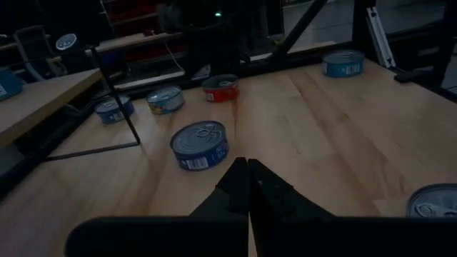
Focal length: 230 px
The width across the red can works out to 7.4 cm.
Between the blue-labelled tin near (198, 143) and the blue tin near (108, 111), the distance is 29.7 cm.
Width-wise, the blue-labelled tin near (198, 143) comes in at 7.7 cm.
